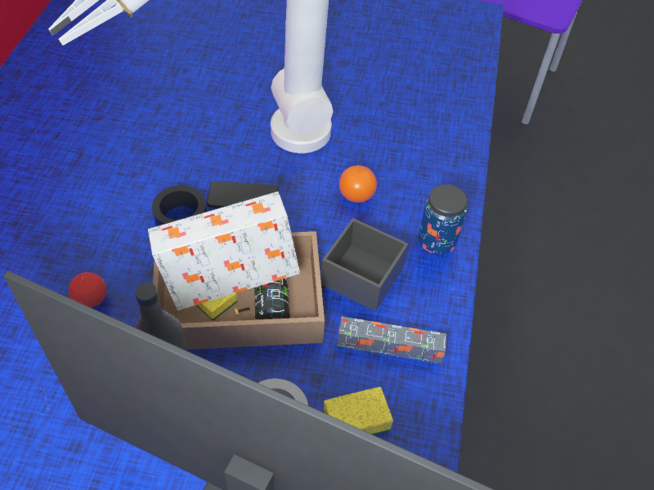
Judging by depth only, is the bin located at (365, 260) nearer to the viewer than pixel (423, 40)? Answer yes or no. Yes.
nearer the camera? the jar located at (442, 219) or pixel (459, 39) The jar located at (442, 219).
The box located at (225, 251) and pixel (329, 75): which is further from the camera? Pixel (329, 75).
